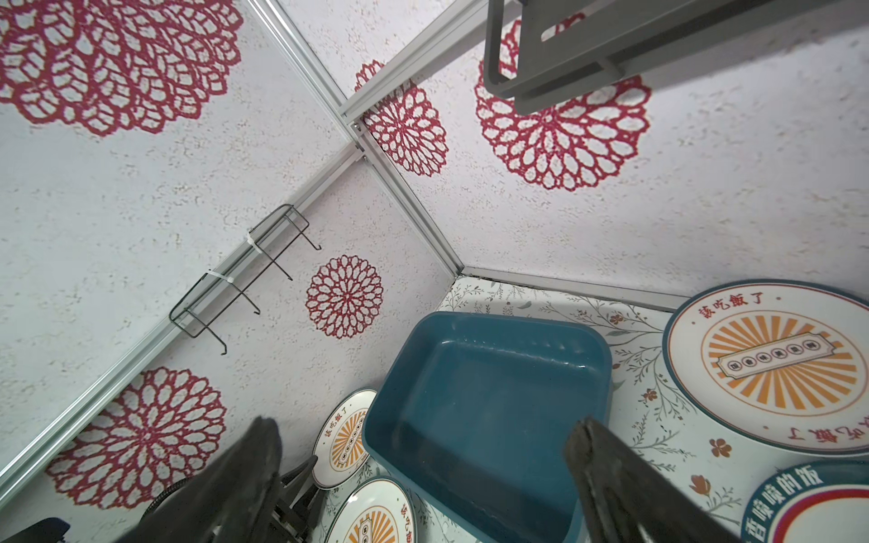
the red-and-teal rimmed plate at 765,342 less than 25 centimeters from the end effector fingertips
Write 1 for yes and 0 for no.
0

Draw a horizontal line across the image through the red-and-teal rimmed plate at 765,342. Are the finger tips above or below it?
below

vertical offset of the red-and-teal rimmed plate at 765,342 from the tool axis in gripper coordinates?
down by 12.9 centimeters

